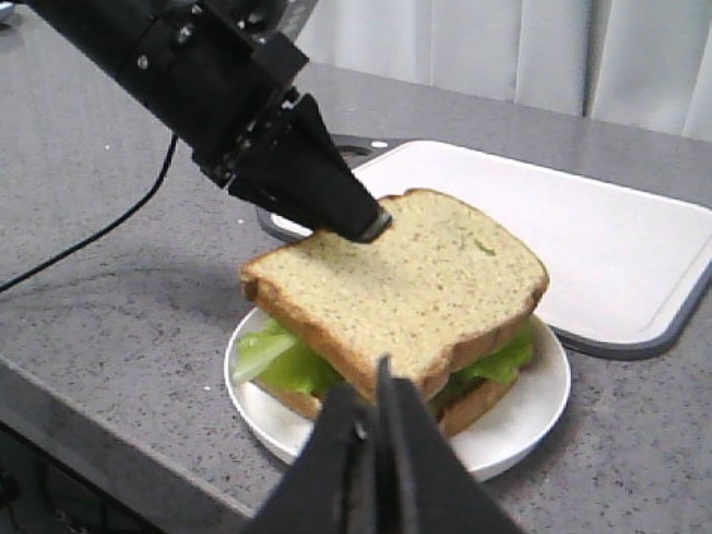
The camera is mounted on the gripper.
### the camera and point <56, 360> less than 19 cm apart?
No.

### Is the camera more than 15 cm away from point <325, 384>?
Yes.

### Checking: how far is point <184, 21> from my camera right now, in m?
Somewhere near 0.340 m.

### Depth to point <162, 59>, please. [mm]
It's about 343 mm away.

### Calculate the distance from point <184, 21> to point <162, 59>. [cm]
I'd say 2.0 cm.

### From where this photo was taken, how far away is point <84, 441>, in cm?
It's about 39.9 cm away.

